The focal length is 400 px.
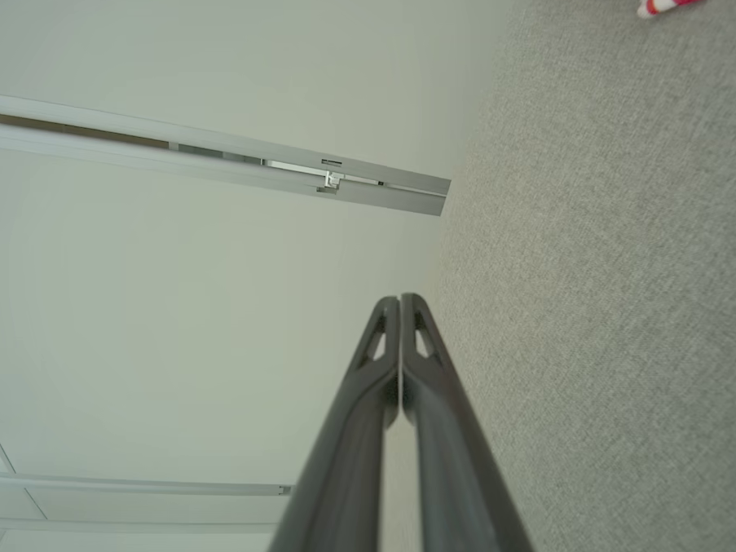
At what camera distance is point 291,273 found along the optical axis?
831 mm

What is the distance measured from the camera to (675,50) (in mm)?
155

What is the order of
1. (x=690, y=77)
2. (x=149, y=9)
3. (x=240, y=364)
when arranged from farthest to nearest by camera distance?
1. (x=240, y=364)
2. (x=149, y=9)
3. (x=690, y=77)

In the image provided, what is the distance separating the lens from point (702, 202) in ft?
0.45

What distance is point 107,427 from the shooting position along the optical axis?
3.432 feet

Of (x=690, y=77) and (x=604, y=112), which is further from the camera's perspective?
(x=604, y=112)

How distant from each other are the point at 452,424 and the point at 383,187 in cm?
70.5

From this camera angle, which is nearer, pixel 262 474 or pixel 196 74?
pixel 196 74

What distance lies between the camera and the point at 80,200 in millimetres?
705

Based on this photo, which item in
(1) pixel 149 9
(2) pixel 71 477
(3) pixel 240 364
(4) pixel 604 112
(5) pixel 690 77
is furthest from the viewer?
(2) pixel 71 477

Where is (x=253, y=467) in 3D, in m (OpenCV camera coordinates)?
(-0.336, 0.568, 1.200)

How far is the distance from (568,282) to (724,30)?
11.8 cm

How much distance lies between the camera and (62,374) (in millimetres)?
935

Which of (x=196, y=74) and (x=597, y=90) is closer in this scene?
(x=597, y=90)

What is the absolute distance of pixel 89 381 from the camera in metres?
0.95

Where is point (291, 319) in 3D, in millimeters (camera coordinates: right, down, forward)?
(-168, 95, 898)

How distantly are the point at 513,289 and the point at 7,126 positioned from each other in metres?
0.78

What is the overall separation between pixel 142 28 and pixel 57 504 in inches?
52.30

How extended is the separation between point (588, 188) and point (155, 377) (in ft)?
3.37

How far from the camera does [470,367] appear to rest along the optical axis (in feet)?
0.96

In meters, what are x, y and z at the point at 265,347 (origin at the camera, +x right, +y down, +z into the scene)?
(-0.236, 0.166, 0.941)

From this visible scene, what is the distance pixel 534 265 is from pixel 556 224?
1.07 inches

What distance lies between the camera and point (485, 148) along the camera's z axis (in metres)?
0.33
